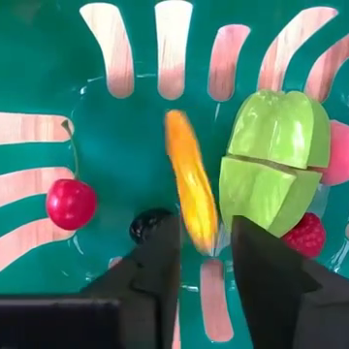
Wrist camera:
Q: Depth comparison between the split pale-green toy fruit near (272,160) and the raspberry near (305,236): which is farther?
A: raspberry
Q: Tell me the width of the red cherry near (71,203) in the real world. Report lengths in metres.
A: 0.025
Q: Quick one: depth of the red cherry near (71,203), in metres?
A: 0.153
Q: Between the split pale-green toy fruit near (272,160) and the raspberry near (305,236), what's the distance, in metres?
A: 0.053
